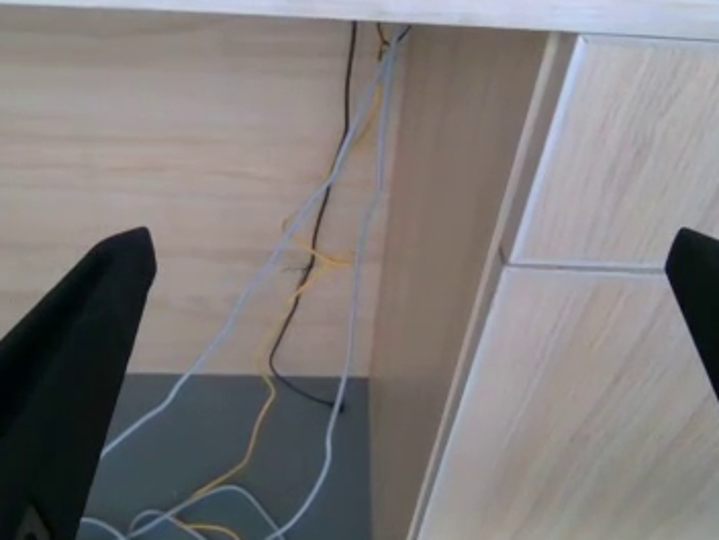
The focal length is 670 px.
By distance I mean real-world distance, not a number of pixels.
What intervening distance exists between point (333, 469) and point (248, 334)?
0.869 feet

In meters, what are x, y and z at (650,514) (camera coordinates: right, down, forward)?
(0.244, 0.204, 0.561)

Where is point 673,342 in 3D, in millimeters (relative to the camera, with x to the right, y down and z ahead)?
(182, 43, 390)

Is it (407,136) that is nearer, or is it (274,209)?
(407,136)

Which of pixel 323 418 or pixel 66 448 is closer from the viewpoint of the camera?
pixel 66 448

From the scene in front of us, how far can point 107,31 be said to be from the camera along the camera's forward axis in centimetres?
78.9

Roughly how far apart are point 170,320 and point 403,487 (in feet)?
1.97

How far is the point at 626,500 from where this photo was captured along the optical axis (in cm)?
54.1

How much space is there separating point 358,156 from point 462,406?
511 millimetres

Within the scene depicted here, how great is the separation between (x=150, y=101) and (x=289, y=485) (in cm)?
63.0

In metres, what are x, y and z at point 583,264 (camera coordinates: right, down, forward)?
(0.114, -0.002, 0.342)

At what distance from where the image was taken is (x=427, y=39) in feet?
2.02

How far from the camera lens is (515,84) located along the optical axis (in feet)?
1.00

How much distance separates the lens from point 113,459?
44.81 inches

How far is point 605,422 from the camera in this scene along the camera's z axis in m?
0.46

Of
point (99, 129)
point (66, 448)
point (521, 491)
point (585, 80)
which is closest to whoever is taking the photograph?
point (66, 448)

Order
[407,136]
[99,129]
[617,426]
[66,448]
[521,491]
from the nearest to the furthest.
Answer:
[66,448]
[617,426]
[521,491]
[407,136]
[99,129]

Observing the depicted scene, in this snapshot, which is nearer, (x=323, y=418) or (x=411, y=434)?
(x=411, y=434)

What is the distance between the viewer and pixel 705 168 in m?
0.30

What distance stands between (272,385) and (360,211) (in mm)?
418

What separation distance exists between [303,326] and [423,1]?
0.92 meters

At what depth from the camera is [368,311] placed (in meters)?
1.10

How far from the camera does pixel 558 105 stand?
27.3cm
